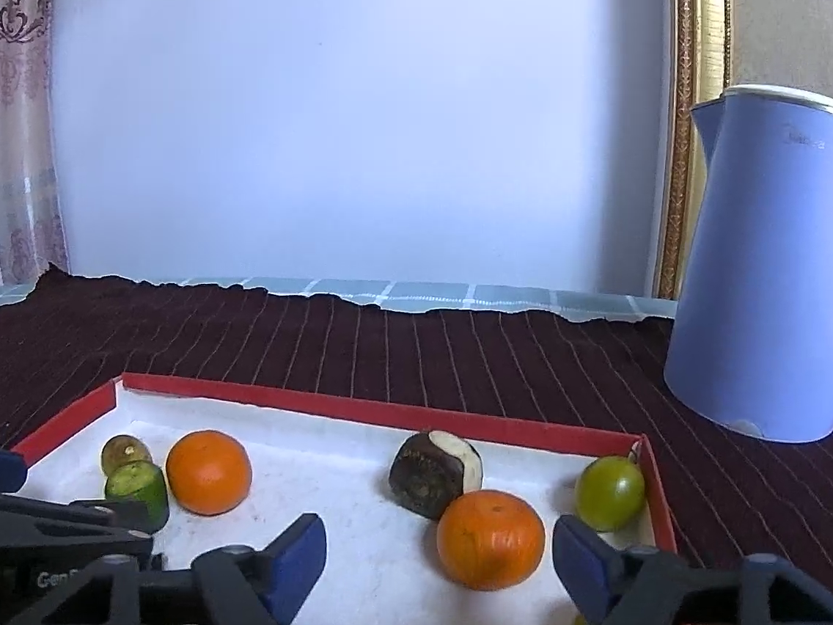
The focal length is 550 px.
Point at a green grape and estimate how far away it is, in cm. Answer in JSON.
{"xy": [608, 492], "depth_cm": 23.2}
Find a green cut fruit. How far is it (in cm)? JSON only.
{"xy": [136, 485], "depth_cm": 22.2}
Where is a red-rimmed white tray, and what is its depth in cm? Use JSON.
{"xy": [336, 406], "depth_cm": 28.6}
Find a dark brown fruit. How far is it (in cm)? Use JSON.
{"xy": [435, 471], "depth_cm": 23.7}
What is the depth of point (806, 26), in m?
0.463
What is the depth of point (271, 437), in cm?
29.7
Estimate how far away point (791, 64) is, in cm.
49.4
